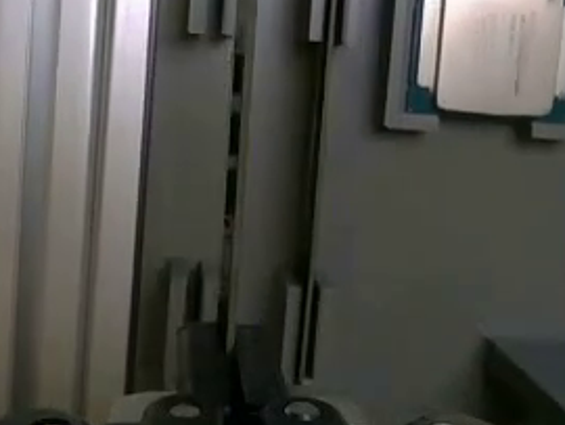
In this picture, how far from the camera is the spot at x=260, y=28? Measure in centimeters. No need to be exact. The camera is 27 centimeters from the spot at x=260, y=28.
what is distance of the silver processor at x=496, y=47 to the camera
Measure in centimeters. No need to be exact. It's roughly 26 centimeters from the lens.
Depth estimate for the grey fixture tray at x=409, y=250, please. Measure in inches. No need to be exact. I'd say 11 inches.
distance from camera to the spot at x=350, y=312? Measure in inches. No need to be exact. Estimated at 11 inches.
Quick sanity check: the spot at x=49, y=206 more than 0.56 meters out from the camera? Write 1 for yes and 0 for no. 0
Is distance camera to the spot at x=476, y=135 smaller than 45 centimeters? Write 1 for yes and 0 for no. 1
